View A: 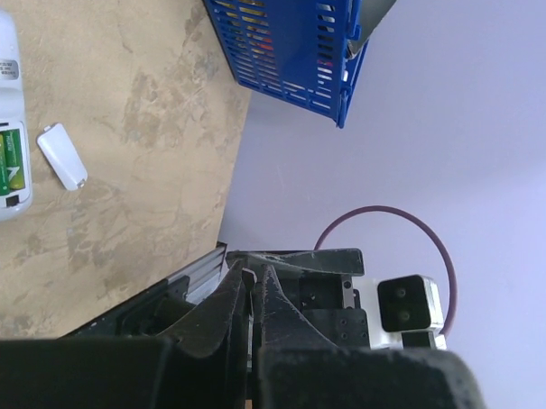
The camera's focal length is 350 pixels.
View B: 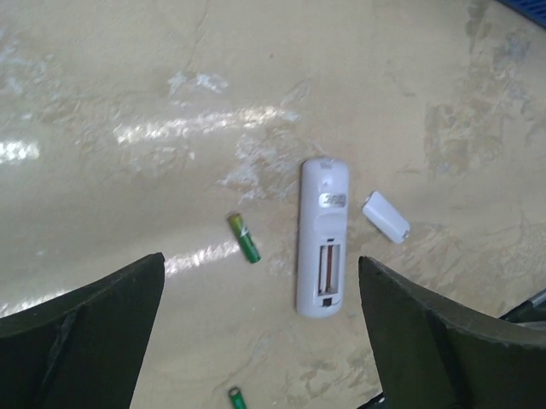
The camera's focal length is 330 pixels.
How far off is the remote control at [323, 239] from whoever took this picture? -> 11.3 inches
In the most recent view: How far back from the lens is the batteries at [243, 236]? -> 10.6 inches
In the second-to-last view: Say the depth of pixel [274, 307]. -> 3.6 inches
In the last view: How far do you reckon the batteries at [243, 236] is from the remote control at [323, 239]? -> 2.7 inches
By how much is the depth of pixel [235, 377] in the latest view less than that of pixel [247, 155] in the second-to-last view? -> 19.9 inches
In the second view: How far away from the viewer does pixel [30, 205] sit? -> 8.3 inches
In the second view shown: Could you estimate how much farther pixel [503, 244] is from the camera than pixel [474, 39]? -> 2.5 inches
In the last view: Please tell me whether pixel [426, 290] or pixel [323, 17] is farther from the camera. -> Pixel [323, 17]
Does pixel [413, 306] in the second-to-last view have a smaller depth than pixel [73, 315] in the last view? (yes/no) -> No
